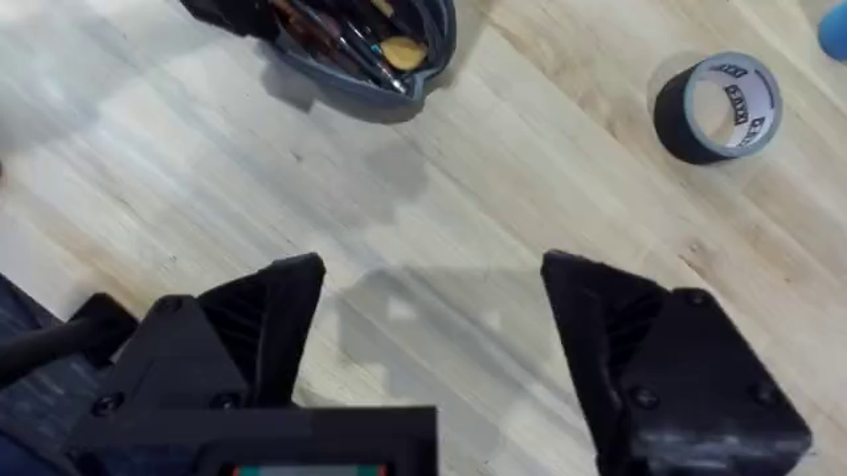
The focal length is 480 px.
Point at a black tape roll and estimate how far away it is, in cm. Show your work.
Location: (733, 70)
Opposite edges: (701, 61), (733, 158)
Size in pixels = √((733 − 701)² + (158 − 61)²) = 102 px
True size ≈ 8.9 cm
Distance = focal length × true size / size in pixels = 480 × 8.9 / 102 = 41.9 cm
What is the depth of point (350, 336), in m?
0.438
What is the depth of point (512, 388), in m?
0.451
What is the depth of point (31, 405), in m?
1.161
